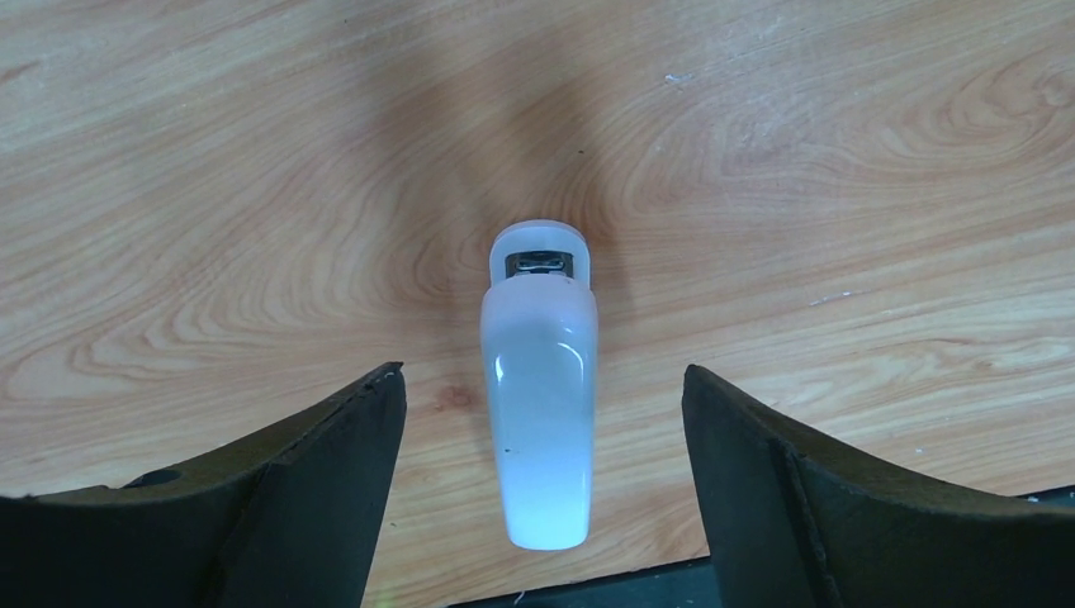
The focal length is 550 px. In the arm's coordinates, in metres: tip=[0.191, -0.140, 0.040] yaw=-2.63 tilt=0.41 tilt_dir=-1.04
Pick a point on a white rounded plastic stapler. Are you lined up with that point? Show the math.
White rounded plastic stapler: pixel (539, 307)
Spot straight below the gripper: (542, 373)
Error right in the image ≈ -0.001 m
Error up in the image ≈ 0.027 m
Image right, in the arm's axes = (cos(yaw), sin(yaw)) = (cos(-2.63), sin(-2.63)) = (-0.872, -0.490)
Image up, in the arm's axes = (-sin(yaw), cos(yaw)) = (0.490, -0.872)
Move = error right × image right + error up × image up = -0.001 × (-0.872, -0.490) + 0.027 × (0.490, -0.872) = (0.014, -0.023) m
Goal = tip + move = (0.191, -0.140) + (0.014, -0.023) = (0.205, -0.163) m
Distance to move = √(0.014² + (-0.023)²) = 0.027 m
Lined up (within 0.02 m)? 0.027 ≥ 0.02, so no
